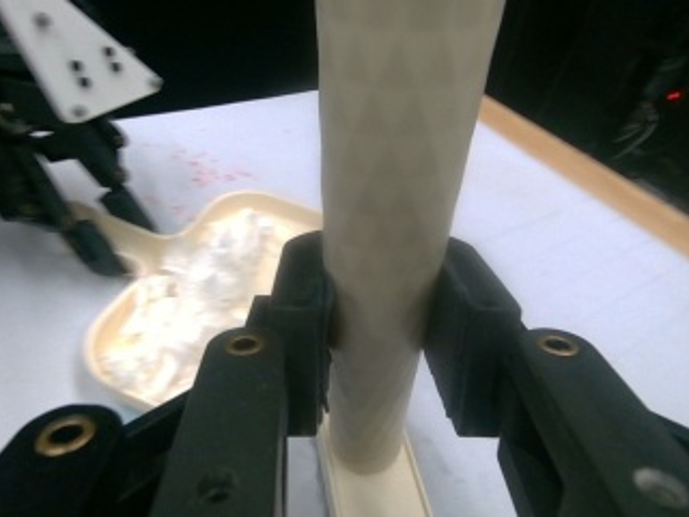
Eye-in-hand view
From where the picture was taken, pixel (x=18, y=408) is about 0.222 m away.
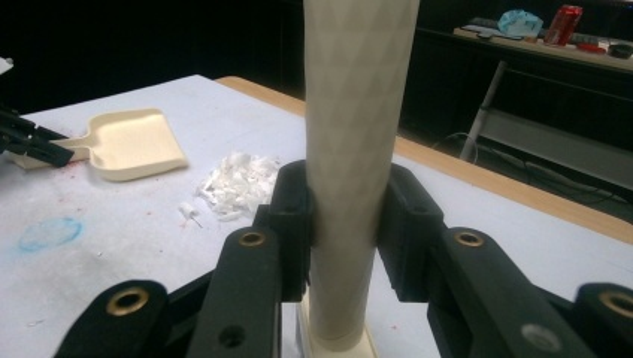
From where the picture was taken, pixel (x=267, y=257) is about 0.066 m away.
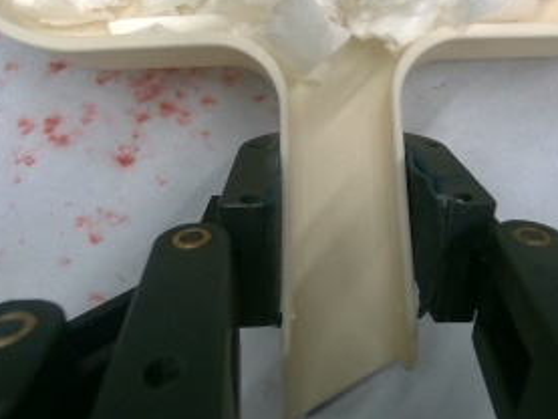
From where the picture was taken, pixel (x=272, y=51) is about 0.094 m away.
